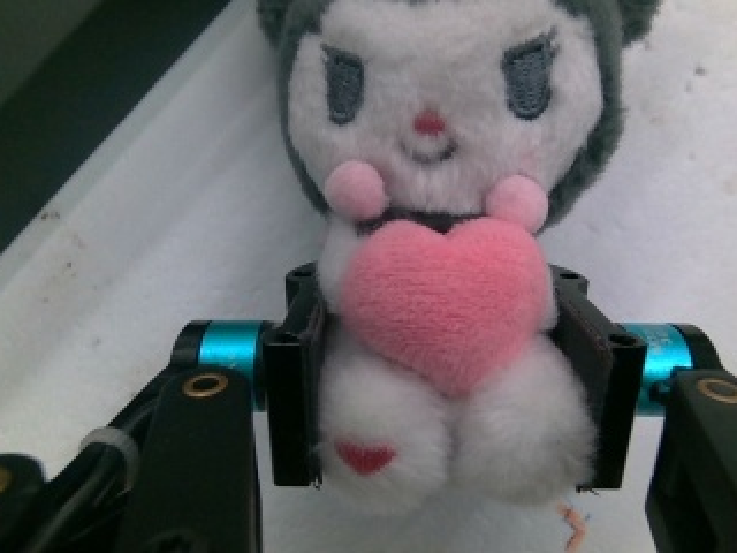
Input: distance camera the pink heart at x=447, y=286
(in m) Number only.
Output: 0.056
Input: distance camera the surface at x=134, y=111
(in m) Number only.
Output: 0.132
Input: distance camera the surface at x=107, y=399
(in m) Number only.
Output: 0.124
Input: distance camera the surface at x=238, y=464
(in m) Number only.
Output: 0.054
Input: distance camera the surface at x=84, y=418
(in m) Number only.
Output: 0.124
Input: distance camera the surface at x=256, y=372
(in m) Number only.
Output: 0.075
